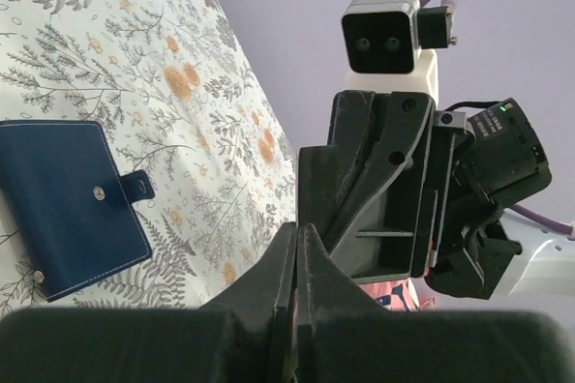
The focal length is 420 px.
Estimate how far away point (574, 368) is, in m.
0.031
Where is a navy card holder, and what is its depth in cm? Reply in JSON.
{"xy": [67, 203], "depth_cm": 24.5}
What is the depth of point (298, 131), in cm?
75.0
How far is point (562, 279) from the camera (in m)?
0.344
